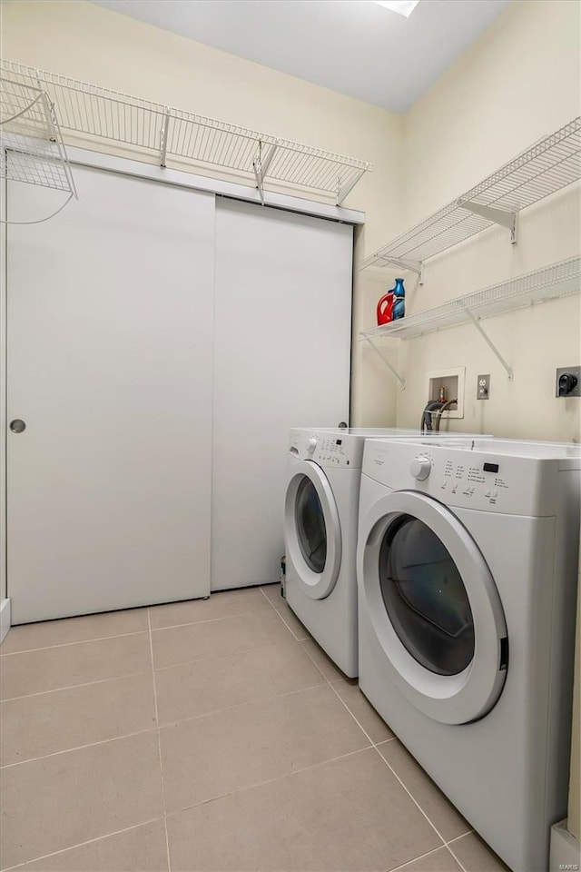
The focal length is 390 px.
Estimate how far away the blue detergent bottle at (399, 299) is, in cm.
214.5
